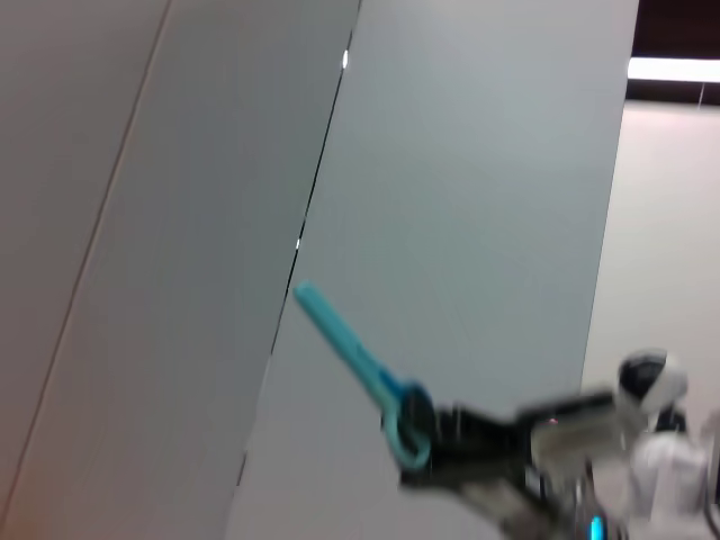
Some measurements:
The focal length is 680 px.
Query: Give me the range from the camera to the point at [529, 169].
A: 89.9 centimeters
B: 195.3 centimeters
Result: A: 89.9 centimeters
Query: How far is the point at [267, 419] from where the picture was taken?
A: 199.2 centimeters
B: 18.8 centimeters
C: 90.7 centimeters
D: 41.3 centimeters
Result: C: 90.7 centimeters
Query: Is the point at [557, 99] less than 210 centimeters out from the lens?
A: Yes
B: No
Result: A: Yes
Query: Can you measure the point at [478, 368] to the point at [267, 419]?
A: 13.9 centimeters
B: 28.5 centimeters
Result: B: 28.5 centimeters
